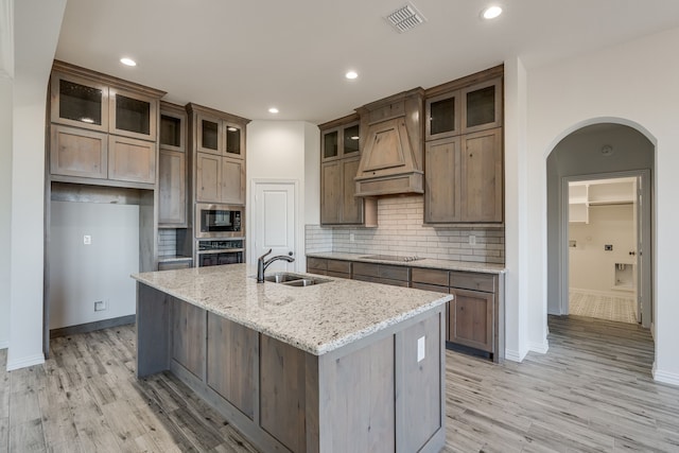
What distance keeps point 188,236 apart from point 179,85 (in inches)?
72.9

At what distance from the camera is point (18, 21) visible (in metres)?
2.00

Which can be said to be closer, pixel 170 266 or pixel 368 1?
pixel 368 1

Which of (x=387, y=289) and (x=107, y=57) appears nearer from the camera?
(x=387, y=289)

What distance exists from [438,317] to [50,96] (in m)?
4.07

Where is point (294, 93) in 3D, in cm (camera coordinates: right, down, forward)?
(-55, -162, 402)

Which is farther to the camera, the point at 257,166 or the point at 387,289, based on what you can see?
the point at 257,166

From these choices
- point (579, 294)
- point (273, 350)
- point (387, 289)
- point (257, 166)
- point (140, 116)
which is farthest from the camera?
point (579, 294)

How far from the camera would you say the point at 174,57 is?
123 inches

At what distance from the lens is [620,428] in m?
2.12

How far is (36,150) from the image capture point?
3068 millimetres

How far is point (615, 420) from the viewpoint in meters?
2.20

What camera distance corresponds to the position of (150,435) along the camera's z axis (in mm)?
2068

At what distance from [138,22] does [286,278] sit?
92.0 inches

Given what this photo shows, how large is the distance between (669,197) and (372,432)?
3056mm

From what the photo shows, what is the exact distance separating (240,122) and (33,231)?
9.06 feet

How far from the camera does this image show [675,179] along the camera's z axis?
268 centimetres

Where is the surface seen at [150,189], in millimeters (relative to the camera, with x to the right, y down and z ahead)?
(-2242, -440, 3896)

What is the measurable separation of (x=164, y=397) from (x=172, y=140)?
10.4ft

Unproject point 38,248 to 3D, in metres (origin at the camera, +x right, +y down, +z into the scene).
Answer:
(-2.84, 0.21, 3.11)

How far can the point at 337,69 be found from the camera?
340cm

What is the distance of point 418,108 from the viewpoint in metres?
3.86

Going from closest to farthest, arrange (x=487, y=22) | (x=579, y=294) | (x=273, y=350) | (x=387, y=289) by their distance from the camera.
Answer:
1. (x=273, y=350)
2. (x=387, y=289)
3. (x=487, y=22)
4. (x=579, y=294)
